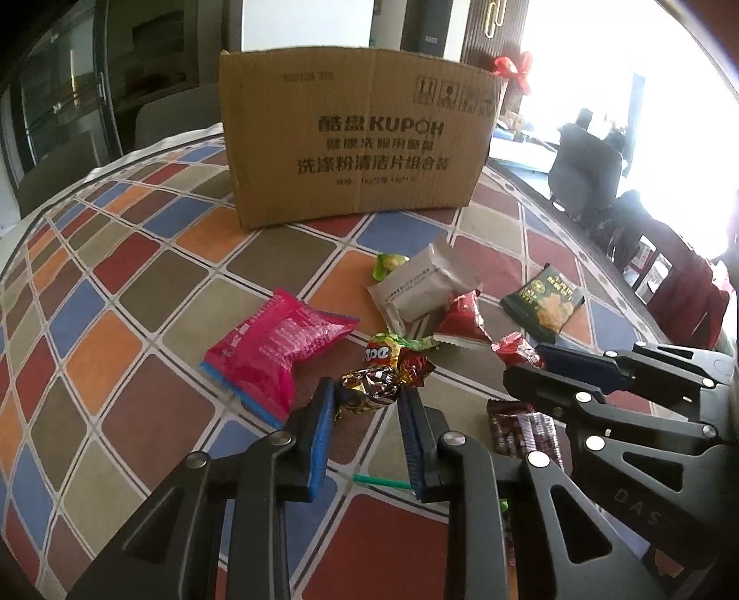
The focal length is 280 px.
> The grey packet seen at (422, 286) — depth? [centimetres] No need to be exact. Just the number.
16
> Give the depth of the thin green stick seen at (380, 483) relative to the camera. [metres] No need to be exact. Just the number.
0.11
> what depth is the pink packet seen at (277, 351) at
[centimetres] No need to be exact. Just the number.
13
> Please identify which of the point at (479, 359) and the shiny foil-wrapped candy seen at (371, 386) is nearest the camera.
shiny foil-wrapped candy seen at (371, 386)
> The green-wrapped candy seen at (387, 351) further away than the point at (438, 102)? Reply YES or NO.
NO
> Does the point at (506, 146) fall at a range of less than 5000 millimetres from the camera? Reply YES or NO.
YES
